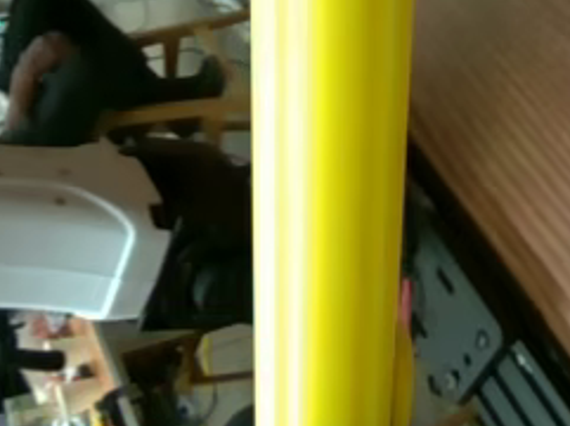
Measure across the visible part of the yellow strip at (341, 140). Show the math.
Real size ≈ 1.3 cm
Opposite edges: (256, 140), (405, 140)
Size in pixels = 405 − 256 = 149 px
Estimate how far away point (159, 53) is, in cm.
224.1
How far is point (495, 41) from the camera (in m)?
0.354
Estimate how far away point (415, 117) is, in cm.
42.3
